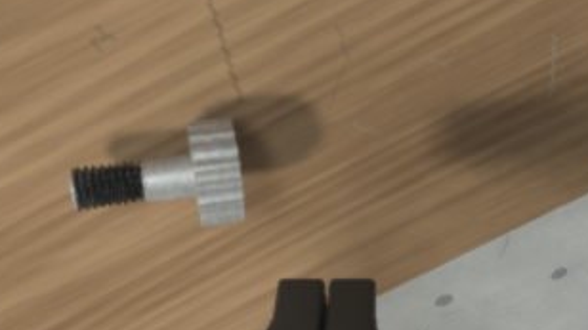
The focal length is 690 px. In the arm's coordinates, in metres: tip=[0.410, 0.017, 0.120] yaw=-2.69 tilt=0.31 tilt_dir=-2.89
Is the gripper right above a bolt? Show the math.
Bolt: at (172, 176)
Where the gripper would land: (281, 143)
Error right in the image ≈ -0.021 m
Error up in the image ≈ 0.008 m, ignoring height (the point only appears below the landing spot because of the viewpoint)
Image right, in the arm's axes = (cos(yaw), sin(yaw)) = (cos(-2.69), sin(-2.69)) = (-0.900, -0.436)
Image up, in the arm's axes = (-sin(yaw), cos(yaw)) = (0.436, -0.900)
Move = error right * image right + error up * image up = -0.021 * (-0.900, -0.436) + 0.008 * (0.436, -0.900) = (0.022, 0.002) m
Goal = tip + move = (0.410, 0.017) + (0.022, 0.002) = (0.432, 0.019) m
Distance to move = sqrt(0.022^2 + 0.002^2) = 0.022 m
Lined up (within 0.02 m)? 0.022 >= 0.02, so no
